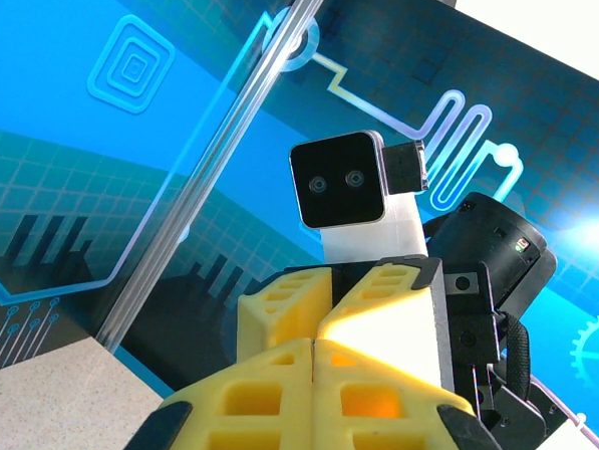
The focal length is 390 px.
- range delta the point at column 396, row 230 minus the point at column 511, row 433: -45 mm
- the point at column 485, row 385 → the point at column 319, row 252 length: 589 mm
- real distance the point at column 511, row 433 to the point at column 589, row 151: 594 mm
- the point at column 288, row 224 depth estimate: 776 mm
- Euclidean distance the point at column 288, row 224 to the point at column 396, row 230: 596 mm
